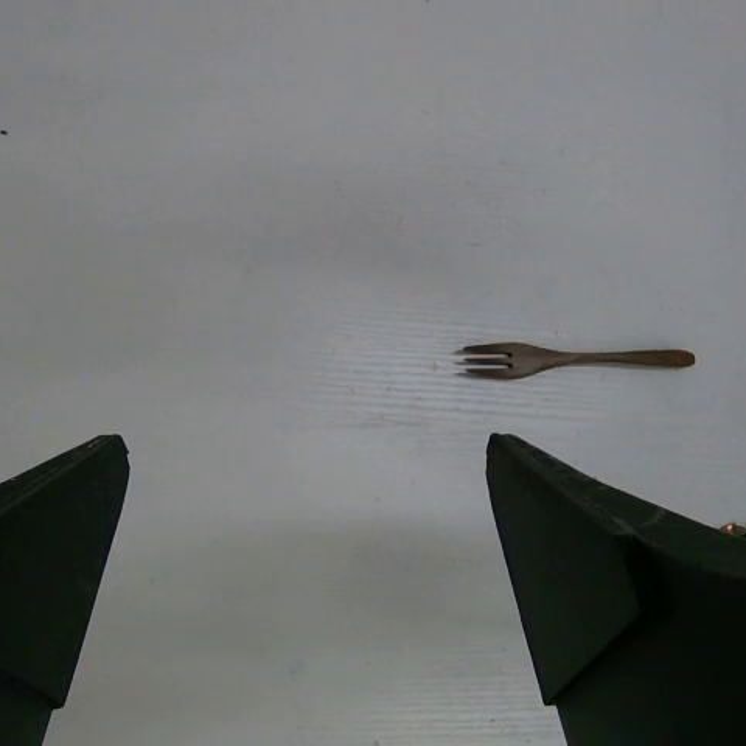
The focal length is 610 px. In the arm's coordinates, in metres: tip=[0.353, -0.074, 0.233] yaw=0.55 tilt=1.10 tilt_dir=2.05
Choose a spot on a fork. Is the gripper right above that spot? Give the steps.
Fork: at (505, 361)
Going straight down, the gripper lands at: (268, 483)
Offset right in the picture ≈ 0.152 m
Offset up in the picture ≈ 0.079 m
Picture right, in the arm's axes = (cos(yaw), sin(yaw)) = (cos(0.55), sin(0.55)) = (0.853, 0.523)
Picture up, in the arm's axes = (-sin(yaw), cos(yaw)) = (-0.523, 0.853)
Move = offset right × picture right + offset up × picture up = 0.152 × (0.853, 0.523) + 0.079 × (-0.523, 0.853) = (0.088, 0.147) m
New position = tip + move = (0.353, -0.074) + (0.088, 0.147) = (0.441, 0.073) m
Length of the move = √(0.088² + 0.147²) = 0.171 m
Lined up (within 0.02 m)? 0.171 ≥ 0.02, so no
